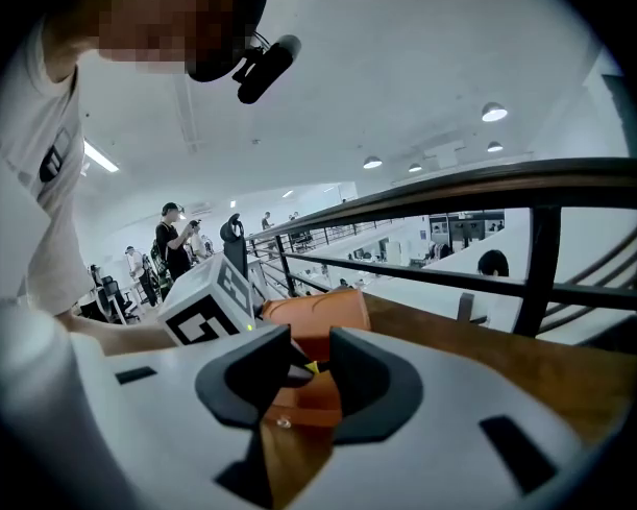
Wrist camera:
Query: Estimate the distance from the camera to the surface at column 318, row 161. In meters, please. Roughly is fine.
Result: About 3.8 m
Query: Let me know the depth of the surface at column 442, row 197. In meters, please. Roughly is fine.
Result: About 0.2 m
Query: Quick one: depth of the surface at column 230, row 165 in meters? Roughly is fine.
Result: About 2.8 m
Query: Work out how far the surface at column 243, row 136 is from the surface at column 230, row 165. In meters, please. Roughly is fine.
Result: About 0.7 m
Query: What's the camera depth reading for the surface at column 430, row 336 in meters? Roughly is fine.
Result: About 0.2 m
